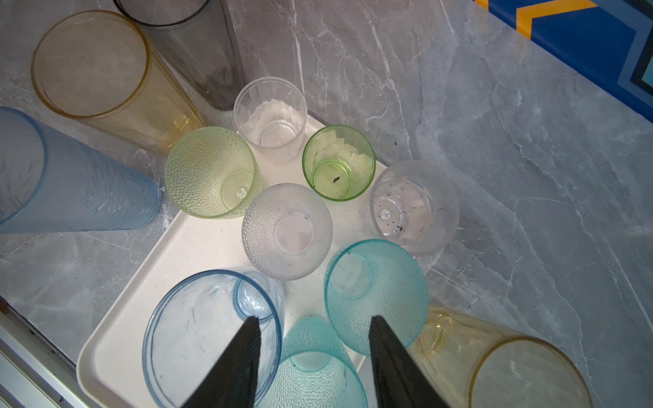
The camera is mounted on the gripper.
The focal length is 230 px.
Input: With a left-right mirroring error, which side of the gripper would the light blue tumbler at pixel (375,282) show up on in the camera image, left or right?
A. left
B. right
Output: A
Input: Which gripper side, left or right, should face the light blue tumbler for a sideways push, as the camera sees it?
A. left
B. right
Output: B
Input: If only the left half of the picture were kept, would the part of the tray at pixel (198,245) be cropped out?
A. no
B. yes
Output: A
